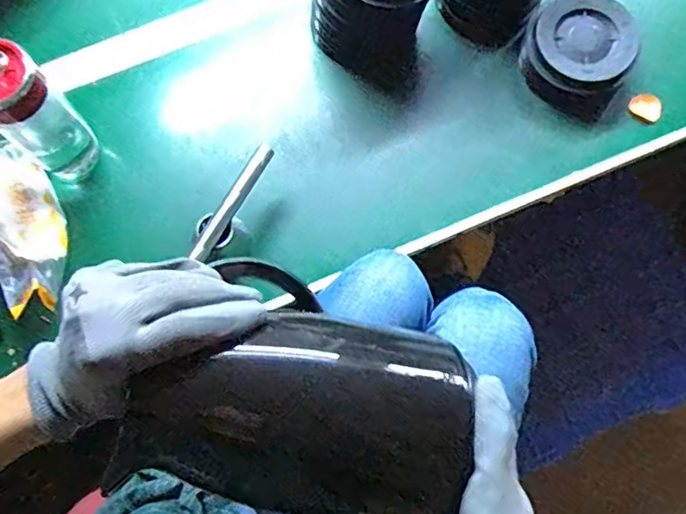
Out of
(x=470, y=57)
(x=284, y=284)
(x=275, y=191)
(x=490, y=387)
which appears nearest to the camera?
(x=490, y=387)

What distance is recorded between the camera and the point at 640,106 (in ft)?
2.236

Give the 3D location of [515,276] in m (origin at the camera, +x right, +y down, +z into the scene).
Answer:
(0.295, 0.034, 1.010)

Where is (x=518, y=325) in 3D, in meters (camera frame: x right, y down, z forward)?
(0.154, 0.061, 0.518)

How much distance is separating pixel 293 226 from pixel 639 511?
41.67 inches

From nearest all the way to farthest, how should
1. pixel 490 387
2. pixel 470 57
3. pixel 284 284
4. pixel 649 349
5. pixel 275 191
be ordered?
pixel 490 387, pixel 284 284, pixel 275 191, pixel 470 57, pixel 649 349

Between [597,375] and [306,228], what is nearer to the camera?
[306,228]

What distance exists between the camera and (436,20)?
27.75 inches

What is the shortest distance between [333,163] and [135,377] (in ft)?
1.361

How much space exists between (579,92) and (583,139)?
0.178ft

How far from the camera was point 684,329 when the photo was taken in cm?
100.6

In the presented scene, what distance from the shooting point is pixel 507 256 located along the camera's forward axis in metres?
1.001

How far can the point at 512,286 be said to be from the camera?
1.017 meters

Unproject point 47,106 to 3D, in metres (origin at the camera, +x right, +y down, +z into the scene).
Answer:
(-0.268, -0.136, 0.509)

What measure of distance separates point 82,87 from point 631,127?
624 mm

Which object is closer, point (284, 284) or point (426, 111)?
point (284, 284)

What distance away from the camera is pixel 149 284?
1.033 feet

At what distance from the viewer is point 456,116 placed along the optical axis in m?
0.682

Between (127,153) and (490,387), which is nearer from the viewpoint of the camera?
(490,387)

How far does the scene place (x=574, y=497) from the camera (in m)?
1.196

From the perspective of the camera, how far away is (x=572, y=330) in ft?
3.341

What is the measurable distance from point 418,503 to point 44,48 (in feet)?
2.349

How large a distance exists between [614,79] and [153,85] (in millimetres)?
527
